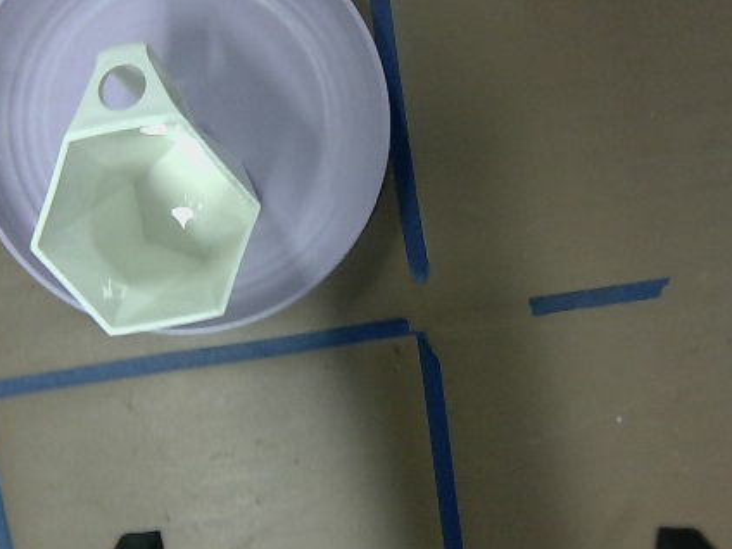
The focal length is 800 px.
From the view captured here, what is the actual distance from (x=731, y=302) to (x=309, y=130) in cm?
23.9

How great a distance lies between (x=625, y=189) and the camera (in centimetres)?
41.1

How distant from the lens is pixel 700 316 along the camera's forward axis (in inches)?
16.74

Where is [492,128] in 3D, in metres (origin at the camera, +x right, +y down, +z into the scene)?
(0.064, -0.074, 0.402)

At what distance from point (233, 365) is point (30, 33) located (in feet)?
0.62

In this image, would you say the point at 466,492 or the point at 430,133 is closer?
the point at 430,133

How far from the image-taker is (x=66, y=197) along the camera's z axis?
1.011 ft

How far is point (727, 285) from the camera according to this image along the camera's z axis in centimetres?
42.3

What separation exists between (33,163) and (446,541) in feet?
0.96

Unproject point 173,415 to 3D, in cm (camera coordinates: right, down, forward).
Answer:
(-10.1, 7.4, 42.2)

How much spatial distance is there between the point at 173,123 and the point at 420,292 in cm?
16.5

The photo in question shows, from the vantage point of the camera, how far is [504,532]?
17.39 inches

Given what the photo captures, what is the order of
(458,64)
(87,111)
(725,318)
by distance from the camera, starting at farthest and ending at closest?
(725,318) > (458,64) > (87,111)

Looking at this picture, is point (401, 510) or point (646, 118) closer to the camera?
point (646, 118)

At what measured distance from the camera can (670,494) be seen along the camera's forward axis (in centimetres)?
44.2

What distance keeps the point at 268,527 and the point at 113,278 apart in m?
0.18

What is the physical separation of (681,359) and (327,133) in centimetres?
22.2

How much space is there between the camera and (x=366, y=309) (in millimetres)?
416

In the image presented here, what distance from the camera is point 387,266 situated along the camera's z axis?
0.41 meters

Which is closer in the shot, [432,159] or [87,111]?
[87,111]

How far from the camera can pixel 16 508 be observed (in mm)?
427

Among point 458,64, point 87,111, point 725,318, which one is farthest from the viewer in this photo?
point 725,318

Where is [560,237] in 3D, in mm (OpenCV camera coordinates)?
(100, -19, 414)
